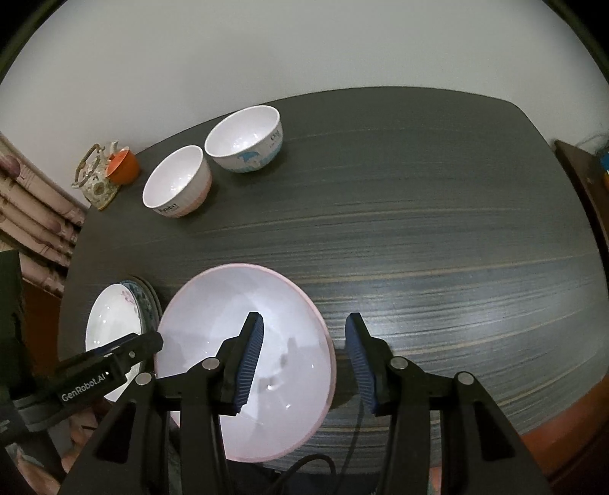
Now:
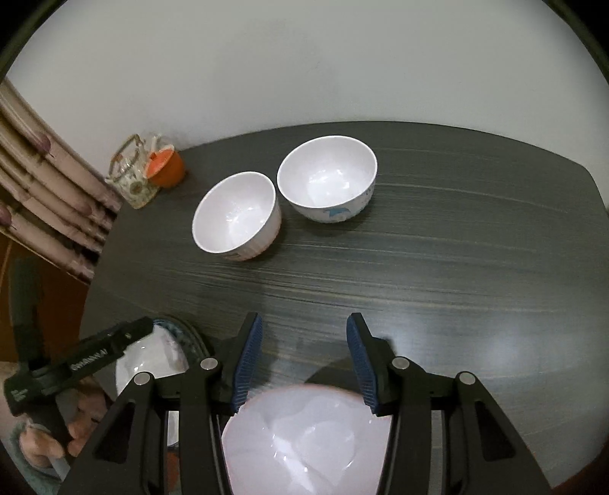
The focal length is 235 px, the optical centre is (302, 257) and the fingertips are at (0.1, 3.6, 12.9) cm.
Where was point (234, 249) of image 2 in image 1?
[171, 200]
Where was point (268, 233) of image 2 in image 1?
[199, 186]
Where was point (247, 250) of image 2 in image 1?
[183, 201]
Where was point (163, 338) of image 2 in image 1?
[123, 297]
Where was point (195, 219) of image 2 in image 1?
[144, 190]
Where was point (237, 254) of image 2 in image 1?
[175, 205]
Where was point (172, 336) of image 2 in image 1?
[130, 293]
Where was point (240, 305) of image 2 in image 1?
[183, 254]
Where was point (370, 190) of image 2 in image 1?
[275, 135]
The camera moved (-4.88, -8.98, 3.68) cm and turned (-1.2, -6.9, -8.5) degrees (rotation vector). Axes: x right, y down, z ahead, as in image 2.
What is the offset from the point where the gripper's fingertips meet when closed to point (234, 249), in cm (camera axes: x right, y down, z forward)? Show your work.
In image 1: (171, 200)
Lens distortion: too large to triangulate
Estimated depth ≈ 23.1 cm
Right of the camera ≈ -7.0 cm
Down from the camera ≈ -0.7 cm
From the fingertips = (right, down, depth) − fingertips = (-7.0, -0.7, 23.1) − (0.1, 3.6, 12.9) = (-7.1, -4.3, 10.2) cm
Would the fingertips close on that exact spot? no
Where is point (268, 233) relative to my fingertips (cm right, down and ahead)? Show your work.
In image 1: (199, 186)
Lens distortion: too large to triangulate
Estimated depth ≈ 24.3 cm
Right of the camera = (x − centre x) × depth / focal length = (268 − 302) × 24.3 / 235 = -3.5 cm
Down from the camera = (y − centre y) × depth / focal length = (233 − 257) × 24.3 / 235 = -2.5 cm
From the fingertips = (right, down, depth) − fingertips = (-3.5, -2.5, 24.3) − (0.1, 3.6, 12.9) = (-3.6, -6.1, 11.4) cm
Would the fingertips close on that exact spot? no
